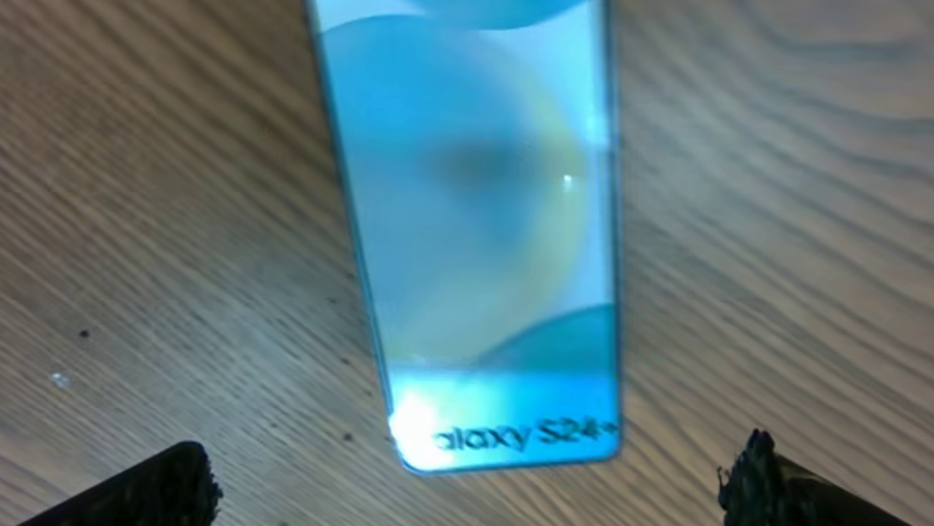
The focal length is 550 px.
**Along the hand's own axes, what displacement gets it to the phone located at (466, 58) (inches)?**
0.1 inches to the left; 2.4 inches up; 3.1 inches forward

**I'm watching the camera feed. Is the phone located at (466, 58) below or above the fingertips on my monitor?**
above

